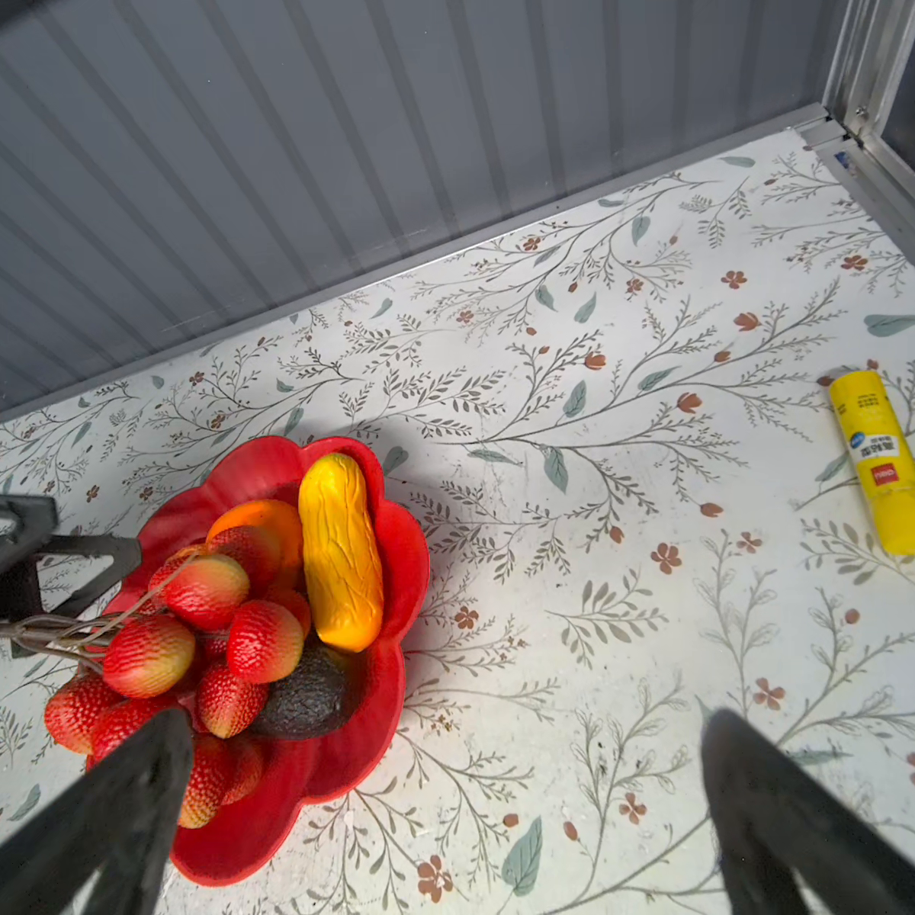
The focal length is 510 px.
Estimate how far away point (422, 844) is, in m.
0.28
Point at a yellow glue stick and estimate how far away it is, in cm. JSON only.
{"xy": [883, 467], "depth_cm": 27.0}
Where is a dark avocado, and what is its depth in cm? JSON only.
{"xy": [304, 688], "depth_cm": 29.3}
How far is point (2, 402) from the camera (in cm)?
68.3
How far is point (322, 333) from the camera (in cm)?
51.5
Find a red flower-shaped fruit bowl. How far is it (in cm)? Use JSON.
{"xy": [374, 714], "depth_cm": 29.3}
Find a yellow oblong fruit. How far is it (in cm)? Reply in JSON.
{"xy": [341, 547], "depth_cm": 32.5}
